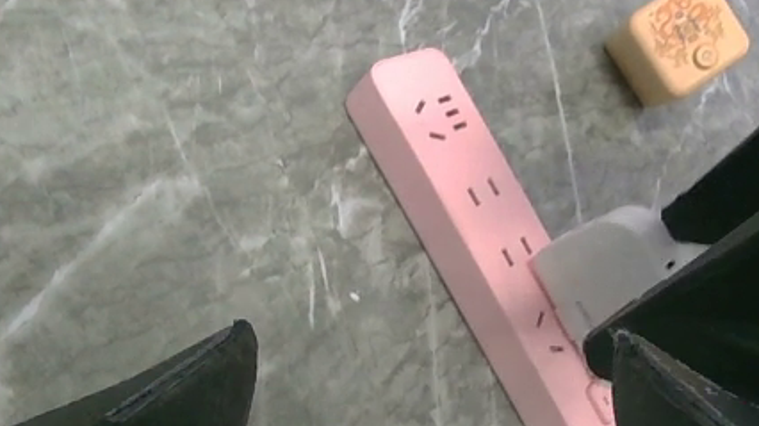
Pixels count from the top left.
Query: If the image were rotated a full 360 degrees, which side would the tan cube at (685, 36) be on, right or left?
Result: right
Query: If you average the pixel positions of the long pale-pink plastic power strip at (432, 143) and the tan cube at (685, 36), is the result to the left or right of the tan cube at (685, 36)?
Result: left
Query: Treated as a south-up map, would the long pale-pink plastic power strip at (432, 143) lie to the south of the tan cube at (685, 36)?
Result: no
